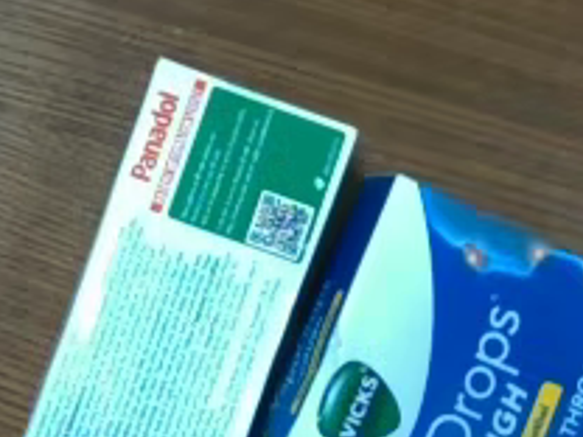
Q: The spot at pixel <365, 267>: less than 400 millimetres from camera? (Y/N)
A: Y
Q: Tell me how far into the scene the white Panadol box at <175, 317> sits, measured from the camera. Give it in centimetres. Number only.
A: 21.5
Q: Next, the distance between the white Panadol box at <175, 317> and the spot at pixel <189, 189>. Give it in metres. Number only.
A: 0.031
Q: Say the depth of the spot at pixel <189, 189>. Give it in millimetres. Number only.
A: 217
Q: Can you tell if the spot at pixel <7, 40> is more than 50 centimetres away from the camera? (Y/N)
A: N
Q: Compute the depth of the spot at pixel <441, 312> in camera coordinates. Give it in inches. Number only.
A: 9.0
